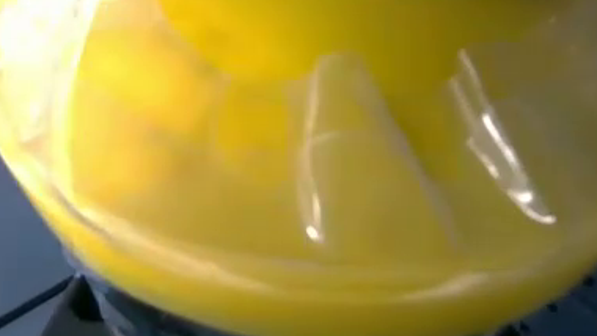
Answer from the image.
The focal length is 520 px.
What distance is pixel (5, 306) from the camera at? Roughly is fine.

238 millimeters, roughly.

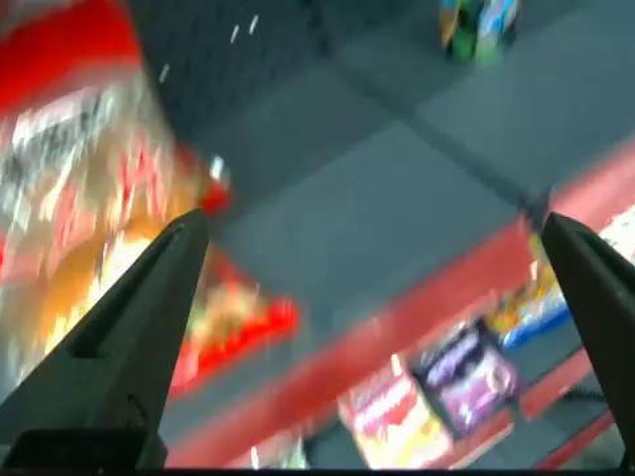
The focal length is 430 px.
What distance is pixel (466, 288) from the camera at? Roughly is fine.

261 millimeters, roughly.

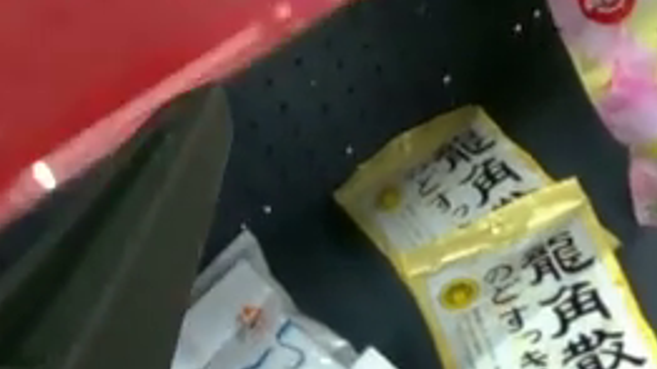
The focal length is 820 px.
What distance is pixel (653, 164) from the camera at? Roughly is fine.

492 millimeters, roughly.

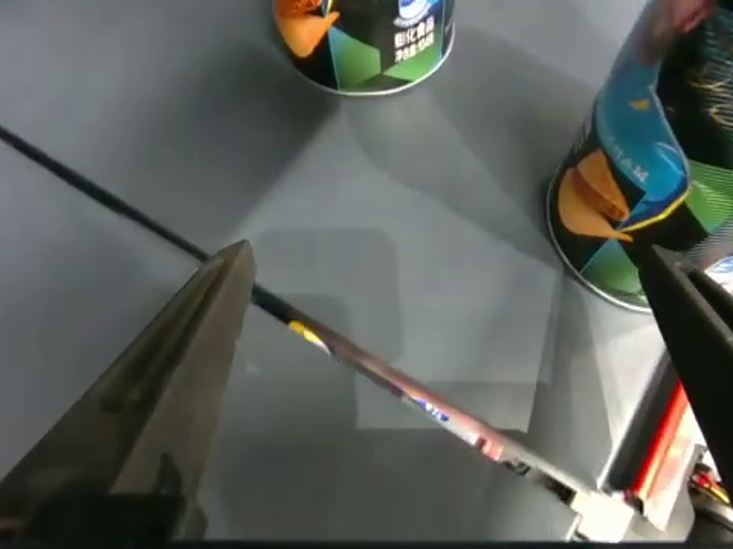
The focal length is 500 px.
What distance is pixel (153, 426) from the camera at? Roughly is fine.

76 millimeters, roughly.

